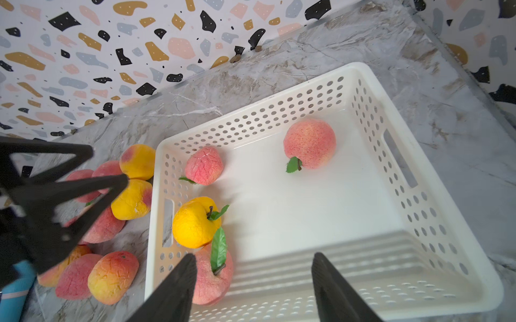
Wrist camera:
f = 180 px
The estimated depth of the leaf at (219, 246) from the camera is 0.240 m.
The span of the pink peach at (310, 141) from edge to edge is 0.068 m.
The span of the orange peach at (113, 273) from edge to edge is 0.062 m.
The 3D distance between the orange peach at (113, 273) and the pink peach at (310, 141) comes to 0.352 m.
